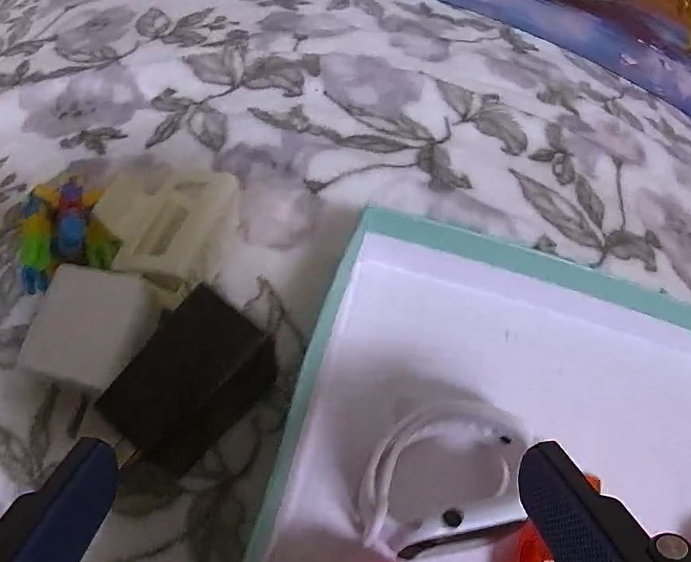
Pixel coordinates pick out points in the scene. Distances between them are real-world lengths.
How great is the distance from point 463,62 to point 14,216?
28.3 centimetres

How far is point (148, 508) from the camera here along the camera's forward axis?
0.451 ft

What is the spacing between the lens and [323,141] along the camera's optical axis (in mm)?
231

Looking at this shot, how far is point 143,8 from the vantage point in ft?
0.997

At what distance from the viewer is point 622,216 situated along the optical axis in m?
0.239

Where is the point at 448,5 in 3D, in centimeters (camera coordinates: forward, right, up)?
(34.7, 8.8, 22.6)

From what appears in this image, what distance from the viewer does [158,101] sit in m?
0.242

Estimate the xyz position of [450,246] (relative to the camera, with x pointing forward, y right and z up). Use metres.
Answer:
(0.182, 0.040, 0.013)

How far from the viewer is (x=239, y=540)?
0.449 feet

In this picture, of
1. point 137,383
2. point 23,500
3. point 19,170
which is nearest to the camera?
point 23,500

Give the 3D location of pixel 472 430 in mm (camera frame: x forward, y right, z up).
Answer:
(163, 46, -53)

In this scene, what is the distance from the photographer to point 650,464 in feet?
0.535

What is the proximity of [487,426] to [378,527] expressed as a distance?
5.3 centimetres

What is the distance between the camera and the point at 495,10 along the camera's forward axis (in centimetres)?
34.0

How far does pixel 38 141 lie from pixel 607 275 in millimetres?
286

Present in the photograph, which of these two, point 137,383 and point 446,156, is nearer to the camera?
point 137,383

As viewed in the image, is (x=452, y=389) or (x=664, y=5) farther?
(x=664, y=5)

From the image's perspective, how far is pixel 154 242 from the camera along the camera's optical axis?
6.51 inches

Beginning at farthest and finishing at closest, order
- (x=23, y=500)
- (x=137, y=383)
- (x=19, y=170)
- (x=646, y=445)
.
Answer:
(x=19, y=170) → (x=646, y=445) → (x=137, y=383) → (x=23, y=500)

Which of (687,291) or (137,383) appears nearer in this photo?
(137,383)

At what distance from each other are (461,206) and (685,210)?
171 mm

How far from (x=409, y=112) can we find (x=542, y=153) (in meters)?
0.080

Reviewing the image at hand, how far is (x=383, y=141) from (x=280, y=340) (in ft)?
0.397
